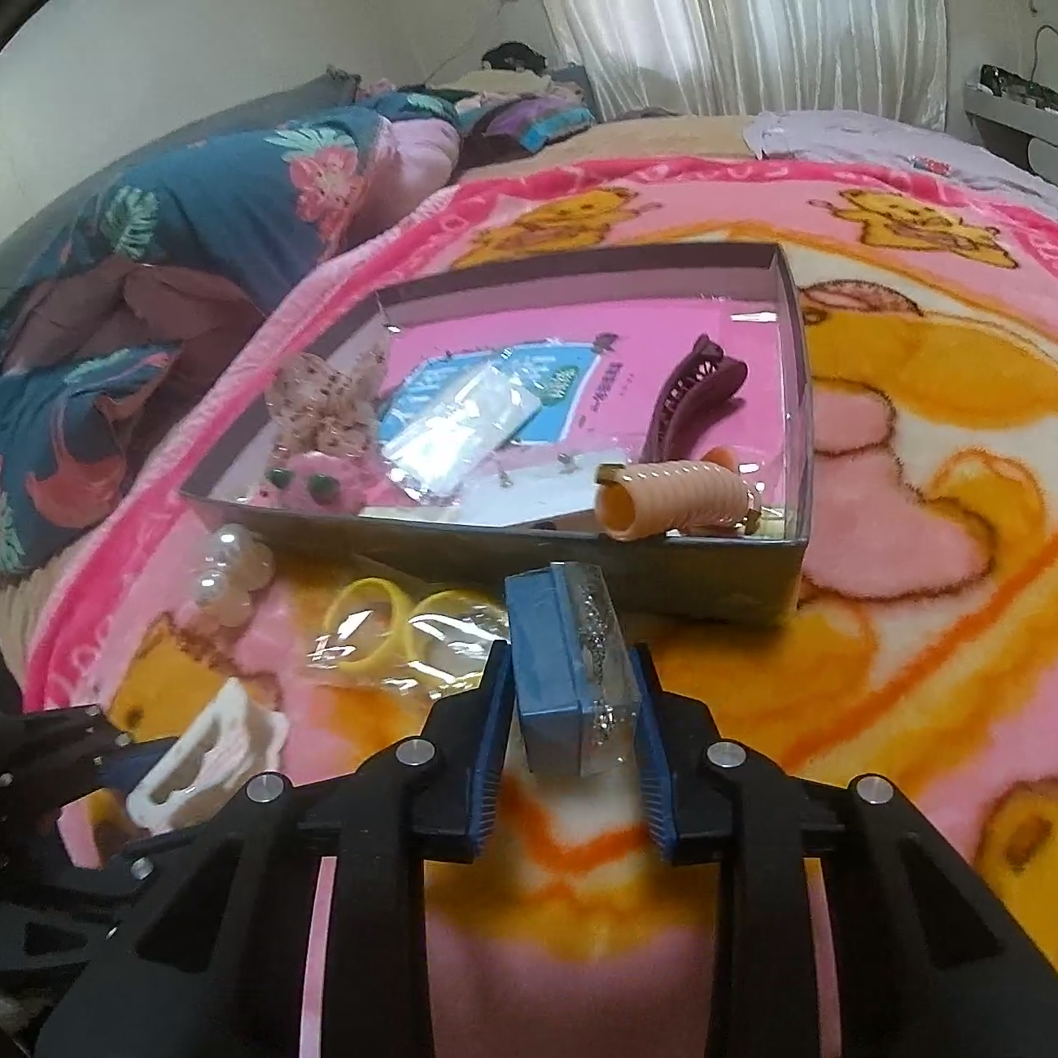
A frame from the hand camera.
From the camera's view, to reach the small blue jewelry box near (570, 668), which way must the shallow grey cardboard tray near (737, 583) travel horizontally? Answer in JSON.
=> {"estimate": "left"}
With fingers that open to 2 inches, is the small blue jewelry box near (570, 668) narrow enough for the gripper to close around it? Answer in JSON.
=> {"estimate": true}
